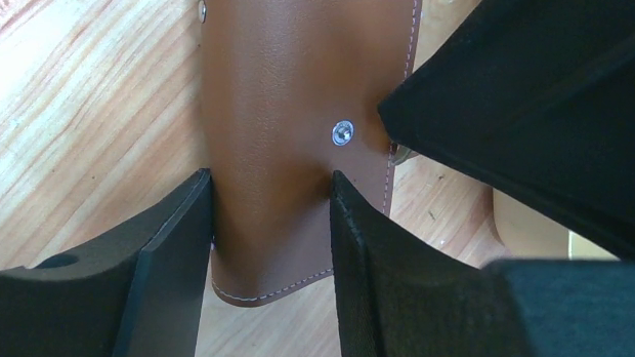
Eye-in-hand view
Relative to my fingertips, how far to the side is the brown leather card holder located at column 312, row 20, in m?
0.014 to the right
what's the forward distance to the brown leather card holder from the fingertips along the tool axis
In m, please.
0.024
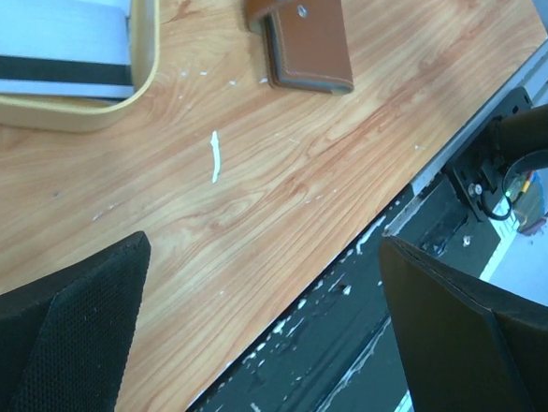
Relative to my fingertips, how far to the side is the tan tray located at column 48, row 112, in m?
0.098 to the left
what's the forward distance to the brown leather card holder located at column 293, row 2 from the fingertips along the tool axis
In m, please.
0.202
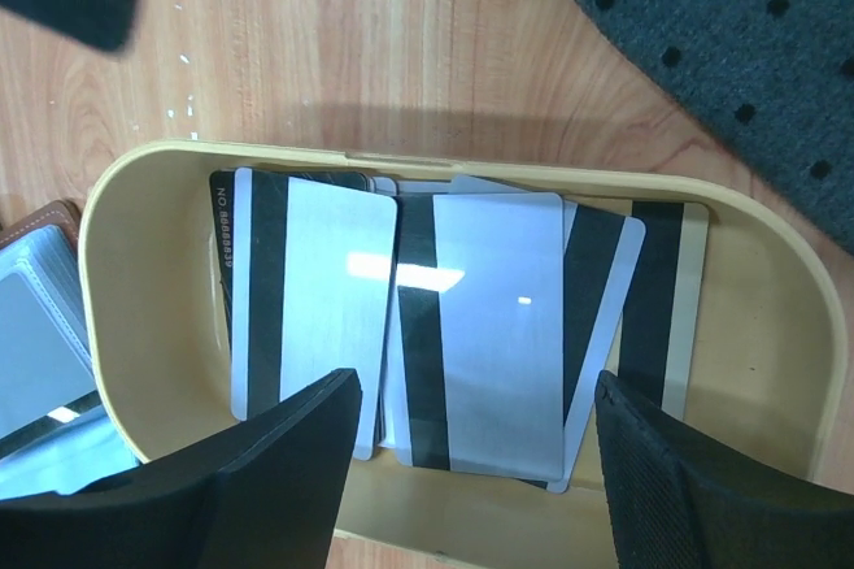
Relative to my fingertips, how far to the side is the brown card holder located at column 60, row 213, in m?
0.152 to the left
what's the forward distance to the brown card holder from the fingertips along the tool axis
In m, please.
0.074
